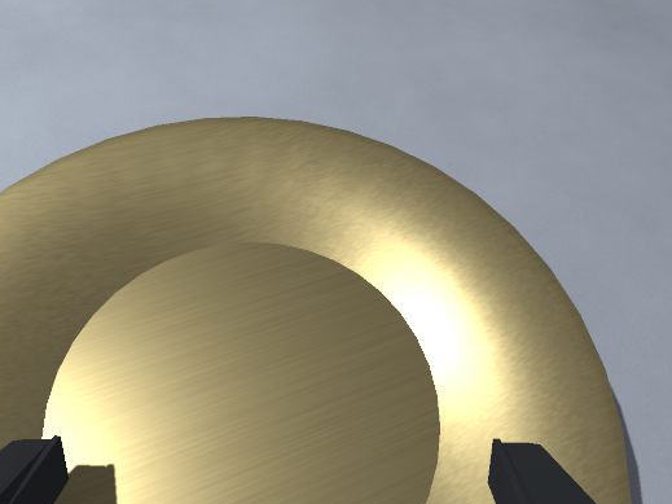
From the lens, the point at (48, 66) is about 7.3 in away.
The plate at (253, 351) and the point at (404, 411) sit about 1.5 in from each other.
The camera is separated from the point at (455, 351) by 5.2 in.
